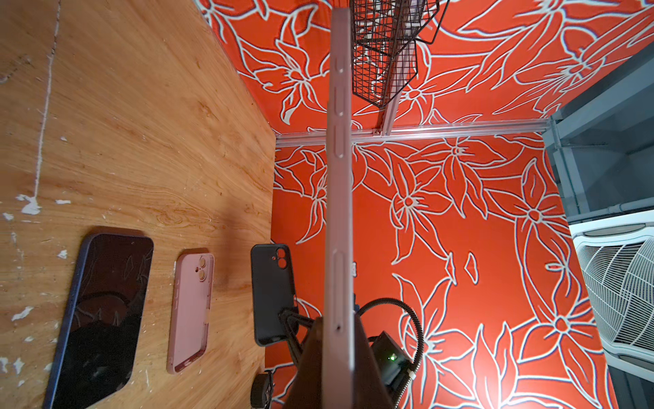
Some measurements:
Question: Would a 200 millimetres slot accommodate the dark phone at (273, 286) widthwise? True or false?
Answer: true

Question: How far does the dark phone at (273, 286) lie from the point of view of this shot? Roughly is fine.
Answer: 17 inches

